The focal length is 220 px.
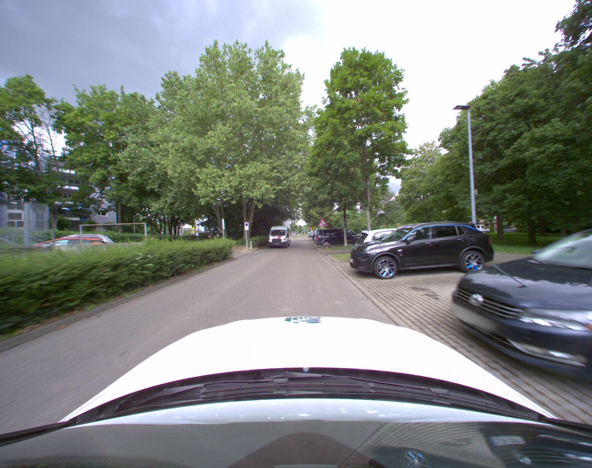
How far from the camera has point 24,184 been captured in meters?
23.9

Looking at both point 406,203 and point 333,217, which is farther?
point 333,217

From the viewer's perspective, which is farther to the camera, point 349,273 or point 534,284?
point 349,273

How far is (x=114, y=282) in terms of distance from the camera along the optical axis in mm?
5117

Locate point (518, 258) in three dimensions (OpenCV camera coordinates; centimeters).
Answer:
(318, 37, 323)

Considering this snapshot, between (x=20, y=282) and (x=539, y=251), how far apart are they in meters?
7.81

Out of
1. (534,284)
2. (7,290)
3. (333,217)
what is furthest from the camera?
(333,217)

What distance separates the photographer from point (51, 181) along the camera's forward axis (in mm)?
25576

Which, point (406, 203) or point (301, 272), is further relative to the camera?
point (406, 203)

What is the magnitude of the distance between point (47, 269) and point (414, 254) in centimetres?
836

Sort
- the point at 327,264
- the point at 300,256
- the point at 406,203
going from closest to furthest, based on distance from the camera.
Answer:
the point at 327,264 → the point at 300,256 → the point at 406,203

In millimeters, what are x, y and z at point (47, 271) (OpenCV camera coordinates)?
(-4129, 619, 3622)

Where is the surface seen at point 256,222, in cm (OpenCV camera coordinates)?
(-636, -144, 3206)

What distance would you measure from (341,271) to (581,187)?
13.7 m

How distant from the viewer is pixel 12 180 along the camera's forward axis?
21907 mm

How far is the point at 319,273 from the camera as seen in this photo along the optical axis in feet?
27.3

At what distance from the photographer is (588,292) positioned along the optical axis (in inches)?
76.5

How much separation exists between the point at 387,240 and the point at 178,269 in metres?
7.32

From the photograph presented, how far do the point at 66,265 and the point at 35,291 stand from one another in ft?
1.88

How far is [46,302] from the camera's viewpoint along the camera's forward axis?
3.67 meters

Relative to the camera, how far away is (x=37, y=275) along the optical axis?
136 inches

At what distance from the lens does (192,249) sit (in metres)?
8.46

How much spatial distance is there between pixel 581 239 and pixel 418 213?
44.9 m
